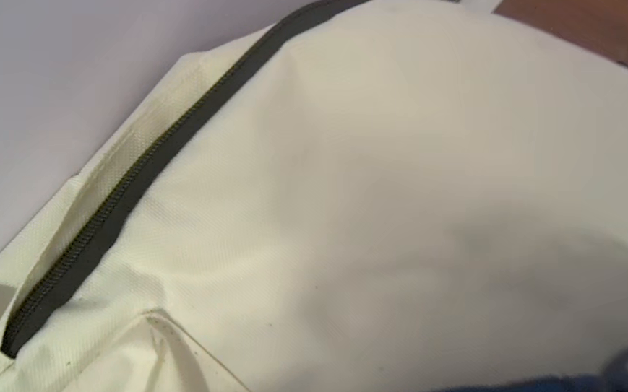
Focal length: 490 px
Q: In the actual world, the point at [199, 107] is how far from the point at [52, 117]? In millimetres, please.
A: About 57 mm.
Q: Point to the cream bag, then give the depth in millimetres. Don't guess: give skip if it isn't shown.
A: [360, 232], 195 mm
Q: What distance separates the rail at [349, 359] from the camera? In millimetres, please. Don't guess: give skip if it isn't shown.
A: skip
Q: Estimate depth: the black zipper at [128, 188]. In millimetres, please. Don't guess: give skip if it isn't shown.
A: About 202 mm.
